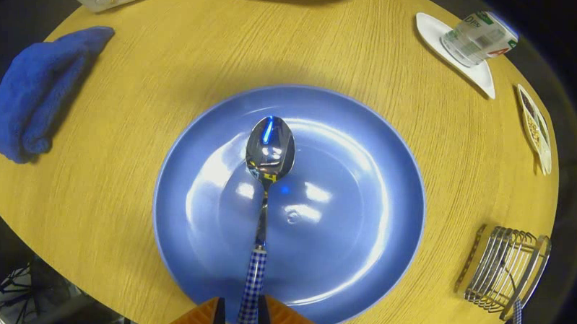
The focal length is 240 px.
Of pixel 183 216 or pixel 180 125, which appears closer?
pixel 183 216

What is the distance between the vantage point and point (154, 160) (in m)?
0.180

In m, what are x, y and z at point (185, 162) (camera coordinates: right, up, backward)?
(-0.073, 0.001, -0.158)

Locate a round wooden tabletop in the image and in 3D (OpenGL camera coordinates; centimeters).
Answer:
(152, 155), at (-11.5, 1.1, -18.1)

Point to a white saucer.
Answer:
(481, 76)

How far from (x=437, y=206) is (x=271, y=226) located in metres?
0.166

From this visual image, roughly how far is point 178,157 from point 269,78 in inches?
4.44

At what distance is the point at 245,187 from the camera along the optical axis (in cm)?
17.5

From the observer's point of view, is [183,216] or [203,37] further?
[203,37]

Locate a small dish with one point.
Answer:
[535,130]

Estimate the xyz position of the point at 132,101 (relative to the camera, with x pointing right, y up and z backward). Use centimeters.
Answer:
(-14.3, 7.6, -18.8)

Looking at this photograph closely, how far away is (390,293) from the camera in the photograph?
0.182m

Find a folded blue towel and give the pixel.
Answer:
(40, 94)

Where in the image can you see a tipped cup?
(479, 38)

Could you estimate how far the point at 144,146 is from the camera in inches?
7.13

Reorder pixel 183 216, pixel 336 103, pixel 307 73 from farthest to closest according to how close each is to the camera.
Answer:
pixel 307 73, pixel 336 103, pixel 183 216

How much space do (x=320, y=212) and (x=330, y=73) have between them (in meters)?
0.143

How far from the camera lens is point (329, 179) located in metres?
0.184

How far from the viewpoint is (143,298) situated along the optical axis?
15.7cm

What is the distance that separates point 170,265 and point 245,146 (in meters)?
0.115

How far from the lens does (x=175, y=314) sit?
158mm

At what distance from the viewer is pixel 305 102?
0.590ft
